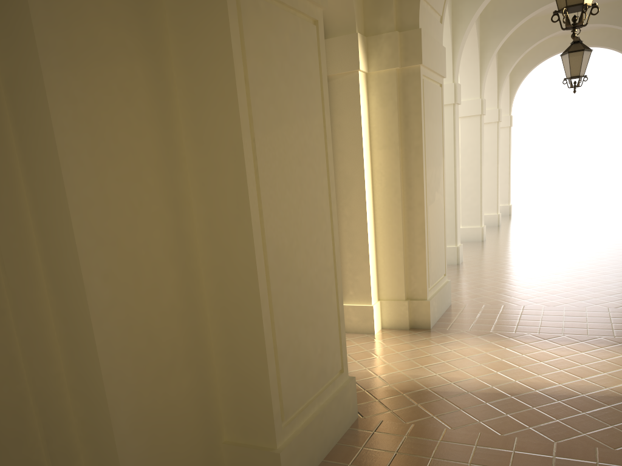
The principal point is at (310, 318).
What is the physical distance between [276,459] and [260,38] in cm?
284

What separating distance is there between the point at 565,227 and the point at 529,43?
20.0 ft

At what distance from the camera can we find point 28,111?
8.67 ft

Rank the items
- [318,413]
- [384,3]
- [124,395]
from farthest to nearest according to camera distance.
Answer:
1. [384,3]
2. [318,413]
3. [124,395]

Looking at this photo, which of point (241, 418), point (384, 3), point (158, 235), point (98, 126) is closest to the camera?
point (98, 126)

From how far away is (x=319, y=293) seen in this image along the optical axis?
4.39 metres

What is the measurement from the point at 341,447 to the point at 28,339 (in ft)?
8.88

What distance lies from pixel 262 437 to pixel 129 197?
1887 mm

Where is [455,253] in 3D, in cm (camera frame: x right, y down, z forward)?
(338, -150, 1247)

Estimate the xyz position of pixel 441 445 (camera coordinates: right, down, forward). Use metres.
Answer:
(1.11, 1.08, 4.52)

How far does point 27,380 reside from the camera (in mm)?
2902

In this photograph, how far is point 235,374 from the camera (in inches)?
150

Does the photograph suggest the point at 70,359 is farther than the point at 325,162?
No

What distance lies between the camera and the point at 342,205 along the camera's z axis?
294 inches

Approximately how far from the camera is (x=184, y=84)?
336 centimetres

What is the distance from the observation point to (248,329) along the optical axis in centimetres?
366

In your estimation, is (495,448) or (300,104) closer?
(300,104)

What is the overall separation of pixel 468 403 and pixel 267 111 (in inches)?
132

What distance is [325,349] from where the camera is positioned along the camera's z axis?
4.54 meters

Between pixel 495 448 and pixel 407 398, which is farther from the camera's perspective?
pixel 407 398

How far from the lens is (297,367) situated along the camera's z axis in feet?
13.4

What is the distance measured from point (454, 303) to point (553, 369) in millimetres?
3271

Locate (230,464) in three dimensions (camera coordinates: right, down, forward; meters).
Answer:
(-0.61, 1.11, 4.01)
